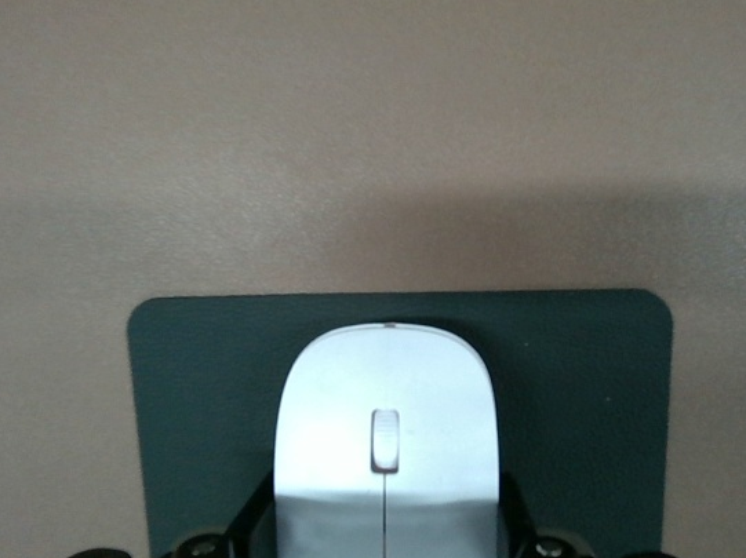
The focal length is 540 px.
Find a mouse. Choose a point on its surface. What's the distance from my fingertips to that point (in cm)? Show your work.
Where the fingertips would meet: pixel (390, 516), depth ~ 16.4 cm
Mouse: pixel (386, 456), depth ~ 14.1 cm
Ahead = object depth - fingertip depth = 14.1 - 16.4 = -2.3 cm
Right of the fingertips ~ 0.1 cm
Down from the fingertips ~ -2.5 cm
Straight-line distance = sqrt(ahead**2 + right**2 + down**2) = sqrt((-2.3)**2 + 0.1**2 + (-2.5)**2) = 3.4 cm
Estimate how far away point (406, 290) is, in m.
0.158
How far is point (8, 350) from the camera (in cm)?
16.5
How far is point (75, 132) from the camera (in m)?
0.156
